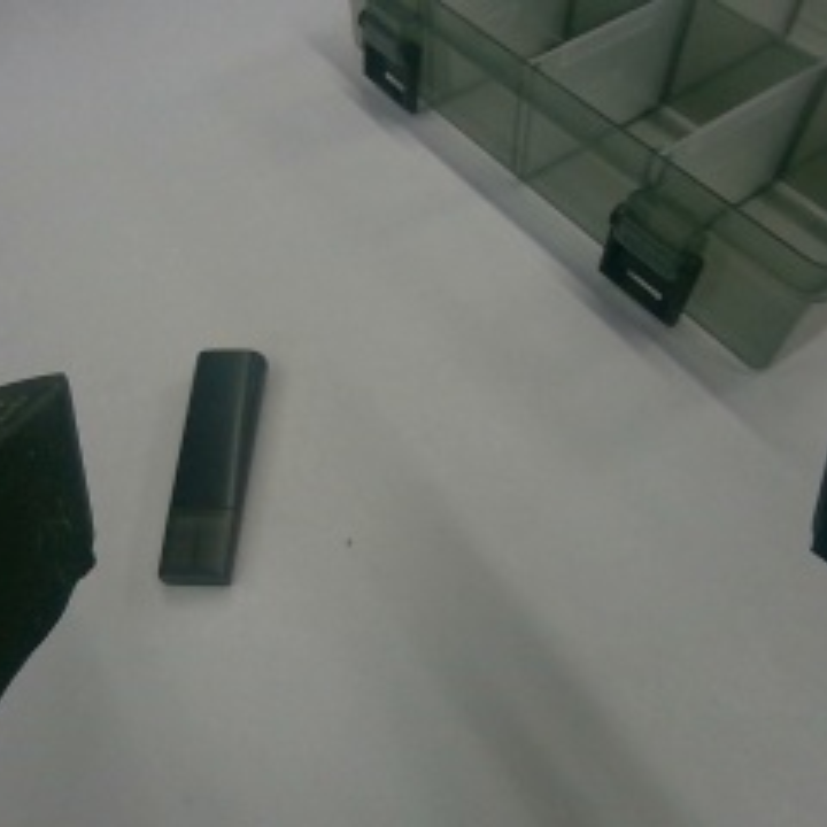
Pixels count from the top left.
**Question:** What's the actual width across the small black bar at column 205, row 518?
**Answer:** about 1.6 cm

